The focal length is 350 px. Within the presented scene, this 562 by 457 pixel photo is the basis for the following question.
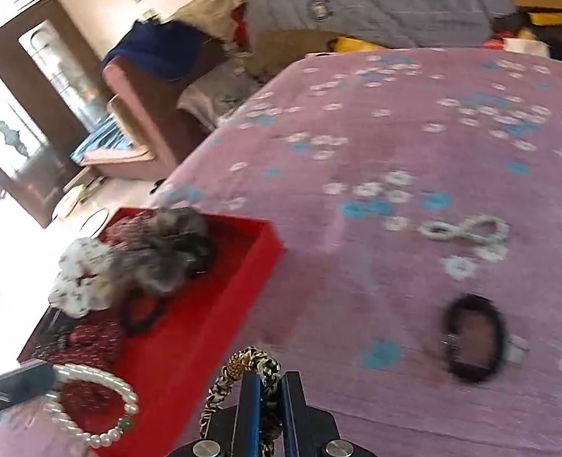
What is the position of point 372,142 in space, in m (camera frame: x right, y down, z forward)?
(0.106, -0.102, 0.383)

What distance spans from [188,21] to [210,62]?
29.4 cm

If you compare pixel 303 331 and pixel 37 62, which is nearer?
pixel 303 331

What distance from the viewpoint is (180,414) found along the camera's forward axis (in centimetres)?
21.6

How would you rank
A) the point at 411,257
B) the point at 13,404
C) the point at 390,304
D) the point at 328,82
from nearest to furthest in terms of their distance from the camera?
the point at 13,404 → the point at 390,304 → the point at 411,257 → the point at 328,82

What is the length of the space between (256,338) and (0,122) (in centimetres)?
359.9

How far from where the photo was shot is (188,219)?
31.2cm

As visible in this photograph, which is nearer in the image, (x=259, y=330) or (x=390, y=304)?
(x=390, y=304)

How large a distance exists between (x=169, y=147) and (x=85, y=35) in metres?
2.417

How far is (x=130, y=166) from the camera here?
233.4 centimetres

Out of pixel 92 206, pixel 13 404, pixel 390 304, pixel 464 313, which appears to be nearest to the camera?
pixel 13 404

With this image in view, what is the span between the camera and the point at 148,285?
0.927 feet

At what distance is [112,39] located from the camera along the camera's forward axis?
9.117ft

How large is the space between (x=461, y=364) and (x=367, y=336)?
6.9cm

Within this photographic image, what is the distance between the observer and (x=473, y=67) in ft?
1.474

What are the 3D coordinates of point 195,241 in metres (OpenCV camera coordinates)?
(-0.077, 0.011, 0.304)

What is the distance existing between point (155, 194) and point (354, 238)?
31.4cm

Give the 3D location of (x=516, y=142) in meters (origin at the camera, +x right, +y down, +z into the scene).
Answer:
(0.255, -0.106, 0.305)

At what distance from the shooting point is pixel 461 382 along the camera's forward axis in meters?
0.177

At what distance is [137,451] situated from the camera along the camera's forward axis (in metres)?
0.181

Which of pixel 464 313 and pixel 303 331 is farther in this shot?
pixel 303 331

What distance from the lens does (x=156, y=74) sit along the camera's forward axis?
1585mm

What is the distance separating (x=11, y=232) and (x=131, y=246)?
13.003 ft
